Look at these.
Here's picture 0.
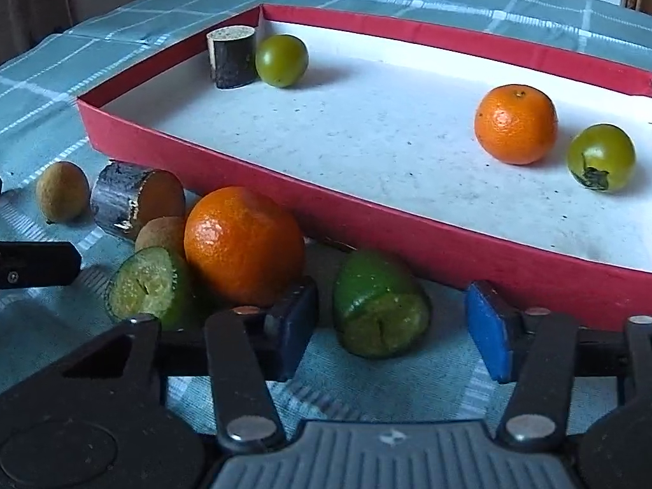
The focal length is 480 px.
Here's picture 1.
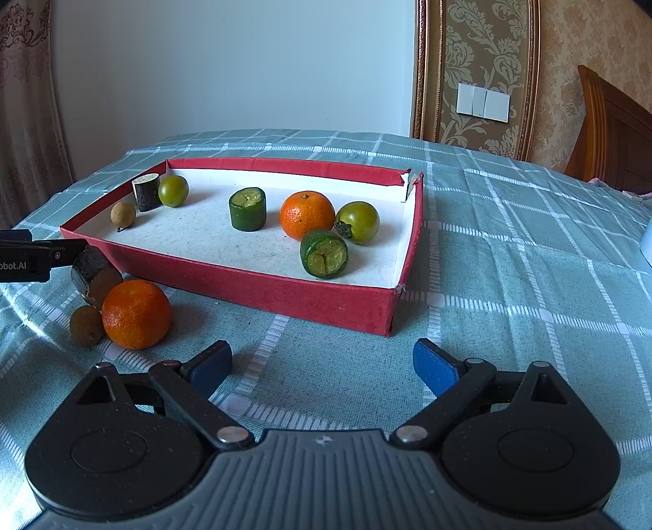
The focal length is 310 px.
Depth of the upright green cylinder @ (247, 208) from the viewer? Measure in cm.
23.7 cm
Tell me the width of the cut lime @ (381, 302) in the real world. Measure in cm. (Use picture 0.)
3.0 cm
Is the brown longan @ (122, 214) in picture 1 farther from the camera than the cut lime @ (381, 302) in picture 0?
Yep
